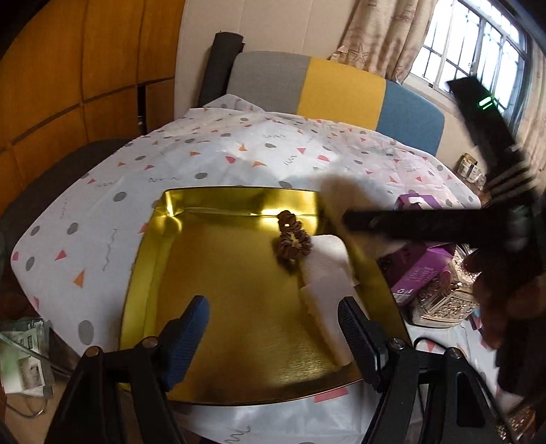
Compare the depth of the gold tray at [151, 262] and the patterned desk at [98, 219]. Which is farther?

The patterned desk

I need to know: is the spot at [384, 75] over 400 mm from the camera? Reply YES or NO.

YES

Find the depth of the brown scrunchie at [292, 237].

292 mm

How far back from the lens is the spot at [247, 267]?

275 mm

